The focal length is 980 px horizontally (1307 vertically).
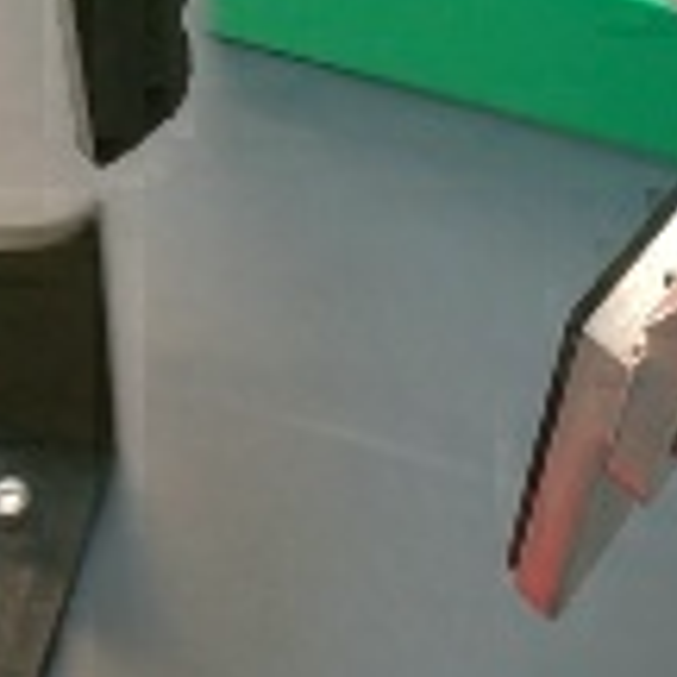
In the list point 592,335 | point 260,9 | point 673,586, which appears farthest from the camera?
point 260,9

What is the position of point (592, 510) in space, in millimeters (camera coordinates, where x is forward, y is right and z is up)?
(122, 31, -16)

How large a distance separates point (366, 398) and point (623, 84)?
149 millimetres

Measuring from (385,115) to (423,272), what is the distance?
0.067 meters

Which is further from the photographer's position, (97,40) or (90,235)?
(90,235)

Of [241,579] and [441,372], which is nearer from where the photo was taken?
[241,579]

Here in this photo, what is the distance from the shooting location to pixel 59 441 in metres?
0.289

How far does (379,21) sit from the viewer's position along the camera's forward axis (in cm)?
39.9

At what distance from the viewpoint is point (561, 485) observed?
4.81 inches

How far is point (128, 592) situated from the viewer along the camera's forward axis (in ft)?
0.900

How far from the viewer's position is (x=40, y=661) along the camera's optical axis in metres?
0.253

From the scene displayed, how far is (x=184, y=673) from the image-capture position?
26.3cm

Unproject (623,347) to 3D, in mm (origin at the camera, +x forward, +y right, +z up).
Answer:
(111, 31, -1)

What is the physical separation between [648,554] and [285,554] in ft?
0.368

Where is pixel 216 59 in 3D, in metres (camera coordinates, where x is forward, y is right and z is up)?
(0.410, -0.051, 0.085)

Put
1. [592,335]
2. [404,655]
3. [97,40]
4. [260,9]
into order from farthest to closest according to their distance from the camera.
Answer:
[260,9], [404,655], [97,40], [592,335]

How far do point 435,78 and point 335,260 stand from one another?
0.087m

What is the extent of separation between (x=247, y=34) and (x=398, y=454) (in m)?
0.168

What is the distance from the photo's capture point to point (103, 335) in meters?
0.268

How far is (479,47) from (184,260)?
0.444ft

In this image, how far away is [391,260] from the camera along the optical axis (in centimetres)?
35.9

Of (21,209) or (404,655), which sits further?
(21,209)

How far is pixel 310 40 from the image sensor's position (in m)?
0.409
